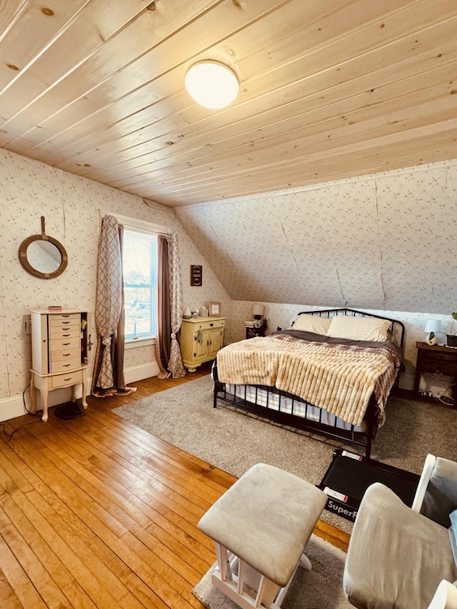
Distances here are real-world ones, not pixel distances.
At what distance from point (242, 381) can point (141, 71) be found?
2508mm

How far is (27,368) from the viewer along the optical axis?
2.91 metres

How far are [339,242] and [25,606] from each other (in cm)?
389

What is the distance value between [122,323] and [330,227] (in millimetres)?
2885

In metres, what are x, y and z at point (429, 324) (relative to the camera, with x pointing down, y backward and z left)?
(0.27, -3.49, -2.63)

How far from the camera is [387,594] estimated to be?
857 millimetres

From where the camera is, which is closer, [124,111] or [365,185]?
[124,111]

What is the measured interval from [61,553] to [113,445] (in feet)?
3.30

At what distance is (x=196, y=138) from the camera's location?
85.7 inches

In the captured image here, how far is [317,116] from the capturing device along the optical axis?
1.82 m

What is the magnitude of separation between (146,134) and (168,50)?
883 mm

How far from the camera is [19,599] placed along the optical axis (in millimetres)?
1215

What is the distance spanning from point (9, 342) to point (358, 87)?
11.6ft

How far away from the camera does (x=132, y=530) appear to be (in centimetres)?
158

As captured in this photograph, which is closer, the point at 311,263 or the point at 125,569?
the point at 125,569

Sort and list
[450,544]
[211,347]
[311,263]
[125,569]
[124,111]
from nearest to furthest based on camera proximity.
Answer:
1. [450,544]
2. [125,569]
3. [124,111]
4. [311,263]
5. [211,347]

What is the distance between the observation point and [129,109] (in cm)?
188

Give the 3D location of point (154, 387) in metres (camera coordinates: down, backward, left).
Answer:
(1.19, -3.81, 1.04)

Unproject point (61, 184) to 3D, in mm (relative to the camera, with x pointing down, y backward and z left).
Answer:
(-1290, -3106, 1814)

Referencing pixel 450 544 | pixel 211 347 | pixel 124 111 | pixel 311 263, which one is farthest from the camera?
pixel 211 347

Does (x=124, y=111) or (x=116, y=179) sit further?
(x=116, y=179)

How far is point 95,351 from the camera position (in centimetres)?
350

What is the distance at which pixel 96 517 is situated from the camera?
1658 mm
